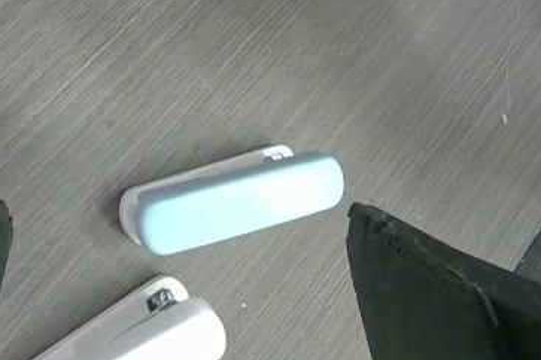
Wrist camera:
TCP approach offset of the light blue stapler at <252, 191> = 75 millimeters
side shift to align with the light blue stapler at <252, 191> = 34 millimeters right
